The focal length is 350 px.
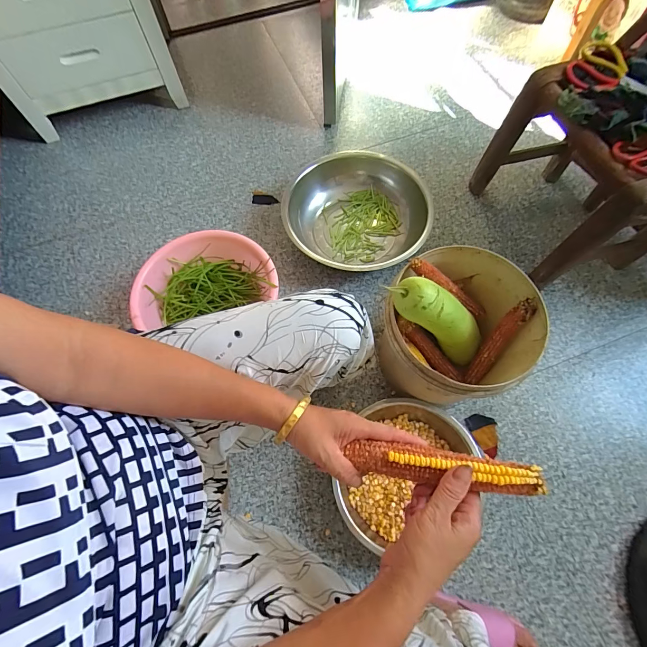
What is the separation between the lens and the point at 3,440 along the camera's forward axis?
183 millimetres

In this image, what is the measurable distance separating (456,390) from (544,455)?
0.36 meters

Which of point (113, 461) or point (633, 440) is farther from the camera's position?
point (633, 440)

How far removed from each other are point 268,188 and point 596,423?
102.5 cm

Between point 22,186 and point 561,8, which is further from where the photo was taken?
point 561,8

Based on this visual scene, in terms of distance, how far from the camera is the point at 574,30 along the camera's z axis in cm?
124.6

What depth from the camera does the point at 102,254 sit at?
0.96 metres

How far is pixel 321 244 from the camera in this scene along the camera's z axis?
3.137 feet

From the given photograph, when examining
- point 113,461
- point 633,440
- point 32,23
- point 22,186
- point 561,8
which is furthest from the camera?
point 561,8

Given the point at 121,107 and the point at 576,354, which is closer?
the point at 576,354

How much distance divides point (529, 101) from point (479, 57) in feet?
2.48

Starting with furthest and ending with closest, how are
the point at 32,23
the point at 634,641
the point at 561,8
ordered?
1. the point at 561,8
2. the point at 32,23
3. the point at 634,641

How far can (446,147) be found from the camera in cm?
111.5

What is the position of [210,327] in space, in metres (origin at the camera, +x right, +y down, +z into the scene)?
(-0.123, 0.005, 0.382)

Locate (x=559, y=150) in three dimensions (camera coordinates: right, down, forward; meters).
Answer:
(0.661, -0.485, 0.980)

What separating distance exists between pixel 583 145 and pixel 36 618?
0.97 metres

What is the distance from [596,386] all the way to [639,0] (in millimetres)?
1291

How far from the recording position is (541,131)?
1145 mm

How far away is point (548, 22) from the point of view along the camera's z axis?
53.51 inches

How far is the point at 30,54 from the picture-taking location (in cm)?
92.8

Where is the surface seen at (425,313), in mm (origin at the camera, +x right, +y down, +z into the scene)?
(161, -16, 555)

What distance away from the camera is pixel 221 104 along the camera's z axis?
1251 millimetres

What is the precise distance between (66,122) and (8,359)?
4.331 ft
